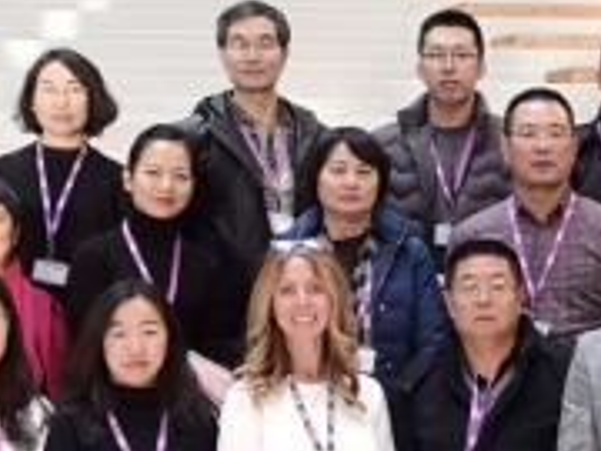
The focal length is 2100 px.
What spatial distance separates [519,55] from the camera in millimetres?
9755

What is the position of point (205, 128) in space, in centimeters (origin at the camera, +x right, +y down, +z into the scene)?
(-21, -22, 493)

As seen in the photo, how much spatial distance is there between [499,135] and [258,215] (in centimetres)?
63

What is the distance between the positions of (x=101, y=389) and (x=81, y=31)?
6.52 m

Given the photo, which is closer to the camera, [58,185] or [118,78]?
[58,185]

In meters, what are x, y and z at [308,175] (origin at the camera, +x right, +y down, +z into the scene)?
(0.02, -0.10, 4.44)

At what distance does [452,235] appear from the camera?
462 cm

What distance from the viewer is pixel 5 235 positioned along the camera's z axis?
13.7 ft

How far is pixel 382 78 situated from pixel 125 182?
491cm

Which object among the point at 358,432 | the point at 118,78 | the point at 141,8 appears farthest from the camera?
the point at 141,8

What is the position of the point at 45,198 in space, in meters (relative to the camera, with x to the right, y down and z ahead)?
(-0.54, -0.06, 4.66)

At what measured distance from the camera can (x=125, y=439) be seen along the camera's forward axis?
12.4 ft

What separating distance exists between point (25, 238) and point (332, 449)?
1.12m

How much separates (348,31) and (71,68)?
5936 millimetres

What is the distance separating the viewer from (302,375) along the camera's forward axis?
3846mm

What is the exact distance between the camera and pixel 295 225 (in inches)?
176

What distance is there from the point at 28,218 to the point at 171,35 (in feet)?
18.6

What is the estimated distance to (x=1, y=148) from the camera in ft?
25.4

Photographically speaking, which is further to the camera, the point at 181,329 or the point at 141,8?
the point at 141,8

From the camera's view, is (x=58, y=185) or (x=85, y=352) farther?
(x=58, y=185)

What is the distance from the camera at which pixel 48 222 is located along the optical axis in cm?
465

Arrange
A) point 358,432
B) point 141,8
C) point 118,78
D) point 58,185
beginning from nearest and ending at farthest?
point 358,432
point 58,185
point 118,78
point 141,8

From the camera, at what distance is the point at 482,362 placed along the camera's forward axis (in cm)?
390
